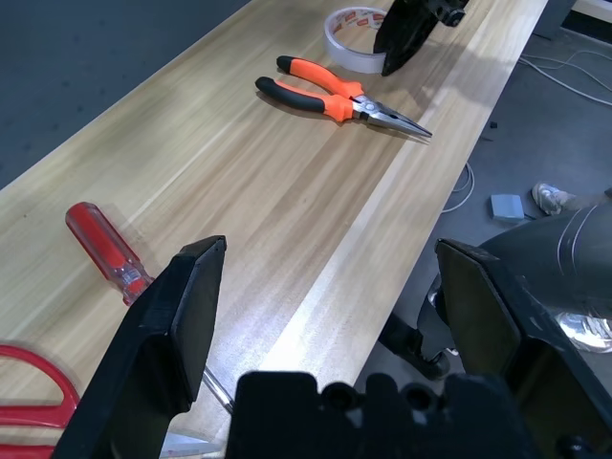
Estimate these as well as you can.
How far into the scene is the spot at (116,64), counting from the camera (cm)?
The spot at (116,64) sits about 31.6 centimetres away.
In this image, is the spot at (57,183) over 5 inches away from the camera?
Yep
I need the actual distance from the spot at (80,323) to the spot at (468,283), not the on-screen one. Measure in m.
It's about 0.234 metres.
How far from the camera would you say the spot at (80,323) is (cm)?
The spot at (80,323) sits about 23.8 centimetres away.
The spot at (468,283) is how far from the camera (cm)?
Close to 10.4 centimetres.
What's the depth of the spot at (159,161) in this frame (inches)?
12.0 inches or so.
